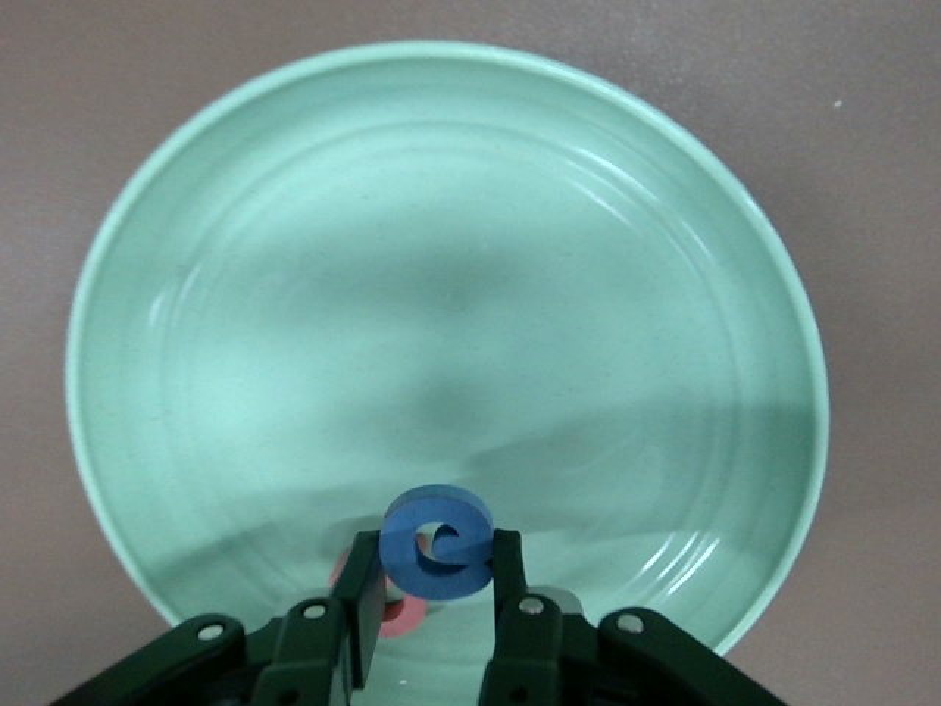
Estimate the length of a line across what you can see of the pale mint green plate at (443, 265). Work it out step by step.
True size ≈ 19.0 cm
Edge pixels: (71, 319), (824, 361)
Size in pixels = sqrt((824 - 71)^2 + (361 - 319)^2) = 754 px
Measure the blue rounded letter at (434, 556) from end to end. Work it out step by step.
True size ≈ 3.0 cm
Edge pixels: (433, 599), (438, 484)
Size in pixels = sqrt((438 - 433)^2 + (599 - 484)^2) = 115 px
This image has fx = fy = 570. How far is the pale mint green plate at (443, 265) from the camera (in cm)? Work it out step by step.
Distance = focal length * true size / size in pixels = 570 * 19.0 / 754 = 14.4 cm
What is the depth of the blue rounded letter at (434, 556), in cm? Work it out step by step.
Distance = focal length * true size / size in pixels = 570 * 3.0 / 115 = 14.9 cm
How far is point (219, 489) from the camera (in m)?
0.181
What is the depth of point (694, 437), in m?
0.163
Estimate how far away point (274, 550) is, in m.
0.186
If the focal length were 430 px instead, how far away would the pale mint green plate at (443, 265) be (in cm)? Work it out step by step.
Distance = focal length * true size / size in pixels = 430 * 19.0 / 754 = 10.8 cm
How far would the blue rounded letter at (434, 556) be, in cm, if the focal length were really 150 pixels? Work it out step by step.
Distance = focal length * true size / size in pixels = 150 * 3.0 / 115 = 3.9 cm
